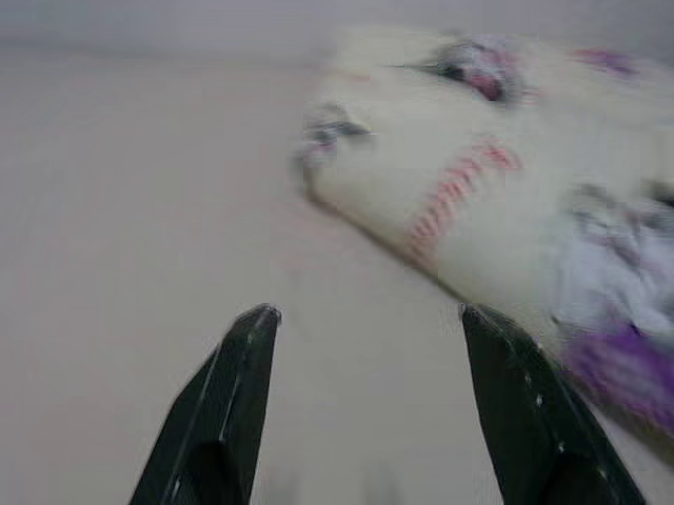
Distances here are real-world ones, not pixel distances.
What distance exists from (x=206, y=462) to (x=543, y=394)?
0.058m

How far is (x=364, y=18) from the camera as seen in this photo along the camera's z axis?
871mm

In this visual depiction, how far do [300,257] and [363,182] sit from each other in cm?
10.7

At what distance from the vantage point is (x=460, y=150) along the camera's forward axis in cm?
45.0

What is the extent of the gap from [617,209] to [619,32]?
72.9 centimetres

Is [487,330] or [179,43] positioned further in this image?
[179,43]

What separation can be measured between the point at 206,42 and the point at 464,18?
21.10 inches

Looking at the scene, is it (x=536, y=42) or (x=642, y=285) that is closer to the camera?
(x=642, y=285)

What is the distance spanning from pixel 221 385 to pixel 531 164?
41.3 cm

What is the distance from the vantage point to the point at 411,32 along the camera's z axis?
34.64 inches

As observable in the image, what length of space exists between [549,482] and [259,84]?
93.1cm

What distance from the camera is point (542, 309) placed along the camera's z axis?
1.123 feet

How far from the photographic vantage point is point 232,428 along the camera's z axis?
71 mm

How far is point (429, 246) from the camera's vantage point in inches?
16.40

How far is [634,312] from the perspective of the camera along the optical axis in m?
0.301

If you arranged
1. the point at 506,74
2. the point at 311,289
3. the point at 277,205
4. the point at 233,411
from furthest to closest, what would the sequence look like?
the point at 506,74, the point at 277,205, the point at 311,289, the point at 233,411

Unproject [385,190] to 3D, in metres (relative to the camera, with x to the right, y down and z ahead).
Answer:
(0.047, -0.063, 0.454)

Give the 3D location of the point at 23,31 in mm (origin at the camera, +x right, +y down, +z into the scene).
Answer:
(-683, -473, 924)

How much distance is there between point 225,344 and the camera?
0.285 feet

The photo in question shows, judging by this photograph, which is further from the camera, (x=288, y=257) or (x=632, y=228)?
(x=288, y=257)

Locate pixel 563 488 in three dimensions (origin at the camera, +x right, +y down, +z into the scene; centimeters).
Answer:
(3.6, 3.8, 6.8)

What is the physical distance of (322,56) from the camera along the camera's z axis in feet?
3.008

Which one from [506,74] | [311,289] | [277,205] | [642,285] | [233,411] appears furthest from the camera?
[506,74]
